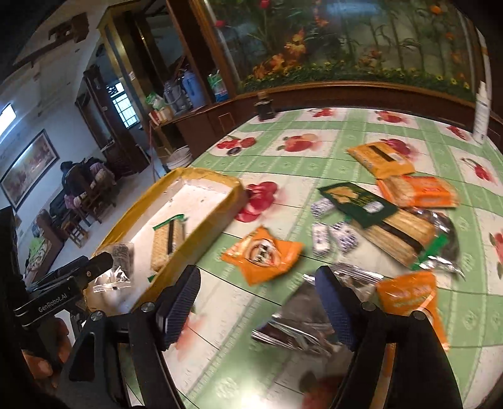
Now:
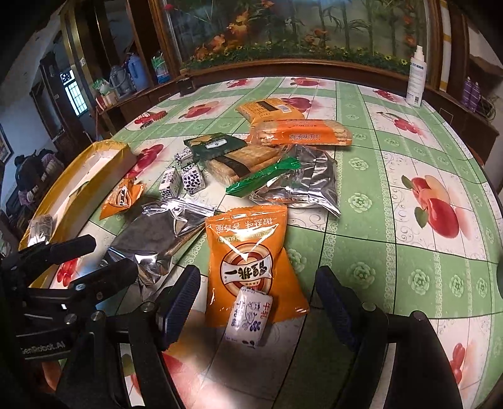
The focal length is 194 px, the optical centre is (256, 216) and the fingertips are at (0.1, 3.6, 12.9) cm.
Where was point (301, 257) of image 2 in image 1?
[440, 312]
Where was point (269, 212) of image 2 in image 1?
[426, 279]
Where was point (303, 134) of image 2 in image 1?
[431, 198]
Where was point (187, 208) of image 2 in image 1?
[353, 275]
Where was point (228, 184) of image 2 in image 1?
[407, 259]
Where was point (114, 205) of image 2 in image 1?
[252, 261]
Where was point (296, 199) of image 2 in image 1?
[441, 267]
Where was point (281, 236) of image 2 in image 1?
[435, 298]
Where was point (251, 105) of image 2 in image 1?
[366, 151]
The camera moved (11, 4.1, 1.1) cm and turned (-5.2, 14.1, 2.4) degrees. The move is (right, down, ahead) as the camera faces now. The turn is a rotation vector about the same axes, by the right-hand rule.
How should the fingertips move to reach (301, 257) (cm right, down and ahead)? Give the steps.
Same point in image 1: (440, 312)
Lens distortion: too large to triangulate
Depth ≈ 13.2 cm
Right of the camera ≈ 3.2 cm
Down from the camera ≈ 2.9 cm
Offset = (right, down, depth) − fingertips = (3.2, 2.9, 13.2) − (0.1, 3.6, 12.9) = (3.1, -0.7, 0.3) cm
Would the fingertips close on that exact spot? maybe
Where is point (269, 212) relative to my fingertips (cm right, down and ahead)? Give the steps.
Same point in image 1: (426, 279)
Lens distortion: too large to triangulate
Depth ≈ 14.0 cm
Right of the camera = (x − centre x) × depth / focal length = (269 − 256) × 14.0 / 194 = 0.9 cm
Down from the camera = (y − centre y) × depth / focal length = (212 − 216) × 14.0 / 194 = -0.3 cm
Offset = (right, down, depth) − fingertips = (0.9, -0.3, 14.0) − (0.1, 3.6, 12.9) = (0.8, -3.9, 1.1) cm
Would the fingertips close on that exact spot? no
